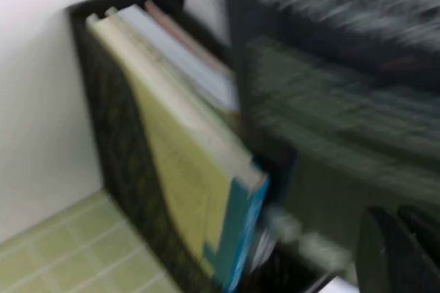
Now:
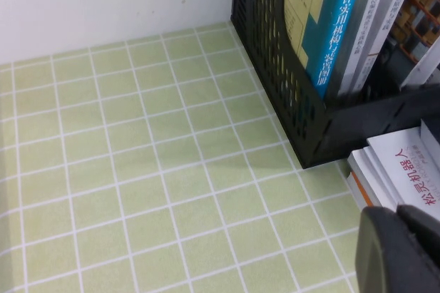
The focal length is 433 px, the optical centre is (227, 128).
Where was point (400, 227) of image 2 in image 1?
on the gripper
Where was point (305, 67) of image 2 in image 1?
[211, 277]
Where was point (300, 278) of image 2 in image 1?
out of view
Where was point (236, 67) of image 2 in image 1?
[125, 252]
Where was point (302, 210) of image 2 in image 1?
out of view
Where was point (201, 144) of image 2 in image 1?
out of view
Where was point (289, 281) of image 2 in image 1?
out of view
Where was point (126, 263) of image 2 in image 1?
out of view
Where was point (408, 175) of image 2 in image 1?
out of view
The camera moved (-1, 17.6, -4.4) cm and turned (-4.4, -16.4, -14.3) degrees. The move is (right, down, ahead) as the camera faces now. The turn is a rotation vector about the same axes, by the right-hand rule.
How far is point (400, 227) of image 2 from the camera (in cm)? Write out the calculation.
In image 1: it moves with the camera, so can't triangulate
Depth ≈ 9.9 cm
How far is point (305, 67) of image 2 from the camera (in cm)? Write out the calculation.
In image 1: (211, 277)
Lens distortion: small
With the camera's turn undone = (211, 277) rotated by (4.4, 16.4, 14.3) degrees = (302, 250)
Disparity in y = 250 - 67 = 183 px
Pixels from centre = 250 - 128 = 122 px
Depth = (focal length × move down - pixels from centre × move ahead) / disparity = (433 × 17.6 - 122 × (-4.4)) / 183 = (7620.8 - (-536.8)) / 183 = 8157.6 / 183 = 44.6 cm
